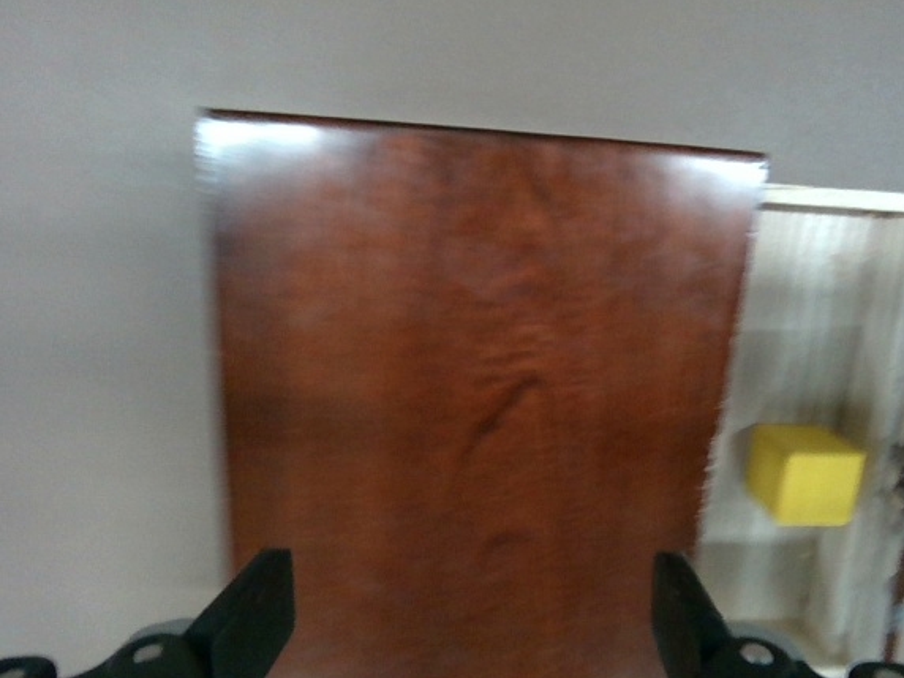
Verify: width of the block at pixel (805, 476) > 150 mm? no
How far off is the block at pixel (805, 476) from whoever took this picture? 37.3 cm
